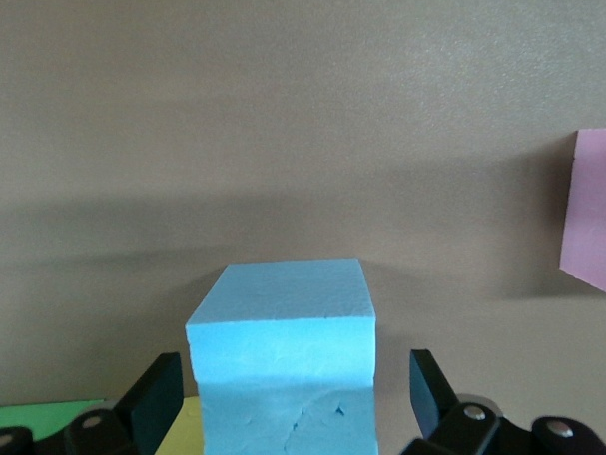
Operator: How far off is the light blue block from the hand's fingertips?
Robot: about 5.1 cm
